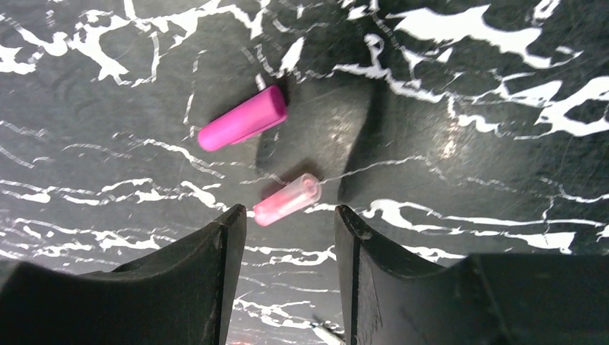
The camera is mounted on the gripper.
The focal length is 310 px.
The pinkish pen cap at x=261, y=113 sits 11 centimetres from the camera.
